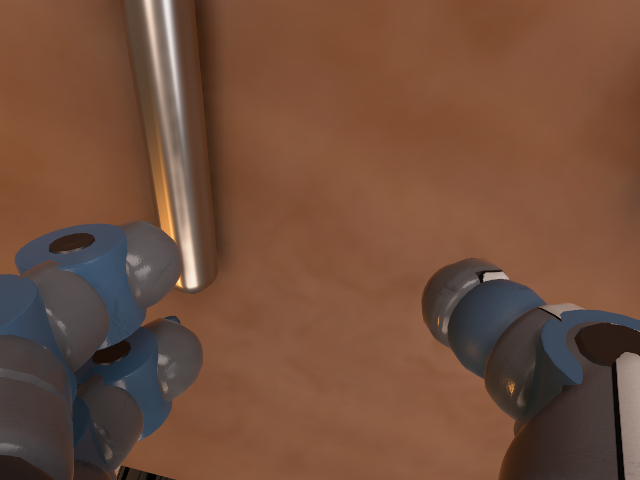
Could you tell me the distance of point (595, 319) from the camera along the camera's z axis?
81 millimetres

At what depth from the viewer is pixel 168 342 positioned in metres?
0.11

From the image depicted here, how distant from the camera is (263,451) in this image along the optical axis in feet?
0.79

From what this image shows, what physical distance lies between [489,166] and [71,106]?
0.16 meters

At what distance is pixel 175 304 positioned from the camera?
7.53 inches

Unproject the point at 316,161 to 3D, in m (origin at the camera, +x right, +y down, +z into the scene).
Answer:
(-0.001, -0.030, 0.161)

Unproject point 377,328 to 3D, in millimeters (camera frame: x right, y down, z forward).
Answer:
(28, 43, 200)

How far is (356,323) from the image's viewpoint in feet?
0.65

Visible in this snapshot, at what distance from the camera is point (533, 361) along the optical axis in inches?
3.09

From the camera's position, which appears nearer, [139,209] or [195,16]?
[195,16]

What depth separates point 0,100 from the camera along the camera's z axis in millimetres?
148

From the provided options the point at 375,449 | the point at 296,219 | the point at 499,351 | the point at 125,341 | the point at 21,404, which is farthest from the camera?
the point at 375,449

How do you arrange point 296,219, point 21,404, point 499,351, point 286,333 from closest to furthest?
point 21,404
point 499,351
point 296,219
point 286,333

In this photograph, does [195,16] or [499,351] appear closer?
[499,351]

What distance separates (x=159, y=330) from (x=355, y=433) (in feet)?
0.54

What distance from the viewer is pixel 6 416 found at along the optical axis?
5.1 cm

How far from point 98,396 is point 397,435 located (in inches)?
7.44

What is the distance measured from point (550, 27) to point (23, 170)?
0.20 m

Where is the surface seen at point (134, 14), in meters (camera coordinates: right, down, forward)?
(-0.053, -0.065, 0.120)

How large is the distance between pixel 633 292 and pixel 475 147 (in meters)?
0.11

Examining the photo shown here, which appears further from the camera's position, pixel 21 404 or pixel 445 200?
pixel 445 200

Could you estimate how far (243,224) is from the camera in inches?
6.81
